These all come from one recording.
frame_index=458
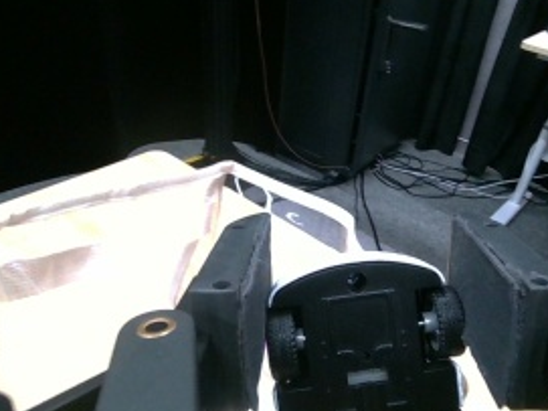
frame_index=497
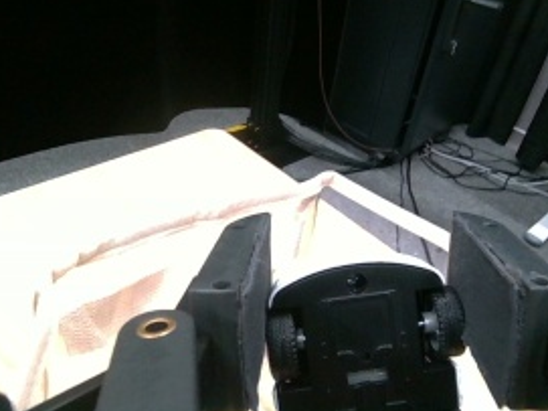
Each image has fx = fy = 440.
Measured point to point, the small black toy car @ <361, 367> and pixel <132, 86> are 152 cm apart.
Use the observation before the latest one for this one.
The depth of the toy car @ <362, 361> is 9 cm.
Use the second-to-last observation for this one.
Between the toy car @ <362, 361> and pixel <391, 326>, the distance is 1 cm.
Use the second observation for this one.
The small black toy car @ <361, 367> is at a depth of 9 cm.
